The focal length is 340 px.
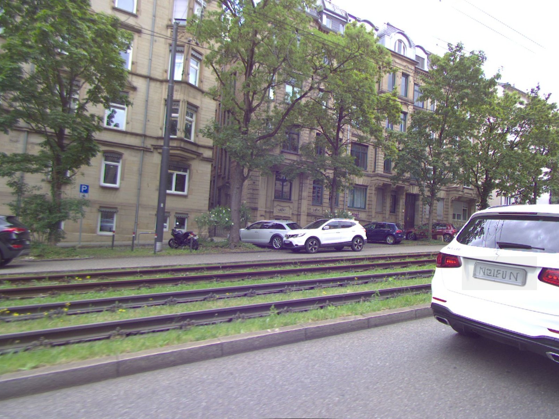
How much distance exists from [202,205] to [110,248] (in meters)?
7.28

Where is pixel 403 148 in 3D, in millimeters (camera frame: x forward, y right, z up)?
(24285, 8928, 4211)

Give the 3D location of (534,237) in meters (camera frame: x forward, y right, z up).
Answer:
(2.49, 1.94, -0.20)

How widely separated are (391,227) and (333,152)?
6.55 meters

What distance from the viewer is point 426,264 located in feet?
9.71

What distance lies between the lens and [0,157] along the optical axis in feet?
50.1

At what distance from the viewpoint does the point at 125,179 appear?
2090cm

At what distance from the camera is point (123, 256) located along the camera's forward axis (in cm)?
1394

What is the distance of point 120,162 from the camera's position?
20887mm

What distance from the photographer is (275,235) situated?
18.5m

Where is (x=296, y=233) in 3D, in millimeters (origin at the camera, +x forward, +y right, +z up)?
(16219, 821, -1065)

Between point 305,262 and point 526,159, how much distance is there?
24.2 m

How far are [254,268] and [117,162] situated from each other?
50.2ft

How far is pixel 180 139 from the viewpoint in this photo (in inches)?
854

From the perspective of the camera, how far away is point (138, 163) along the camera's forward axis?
21.2 metres

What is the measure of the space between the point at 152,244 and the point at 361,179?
60.6ft

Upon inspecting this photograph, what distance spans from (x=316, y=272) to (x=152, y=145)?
16495 millimetres

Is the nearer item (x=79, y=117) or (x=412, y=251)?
(x=412, y=251)

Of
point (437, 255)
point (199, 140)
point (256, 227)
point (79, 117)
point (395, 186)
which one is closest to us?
point (437, 255)

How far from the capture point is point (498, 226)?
8.71 ft

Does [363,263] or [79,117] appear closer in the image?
[363,263]

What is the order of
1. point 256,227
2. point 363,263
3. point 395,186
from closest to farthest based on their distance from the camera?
point 363,263 → point 256,227 → point 395,186

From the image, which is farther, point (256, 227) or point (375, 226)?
point (375, 226)
